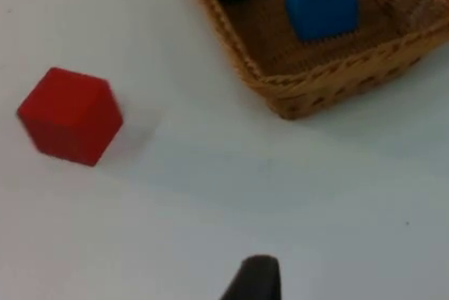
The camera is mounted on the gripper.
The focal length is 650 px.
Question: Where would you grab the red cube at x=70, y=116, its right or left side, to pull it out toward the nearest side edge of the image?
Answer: left

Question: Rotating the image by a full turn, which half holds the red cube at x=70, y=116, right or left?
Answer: left

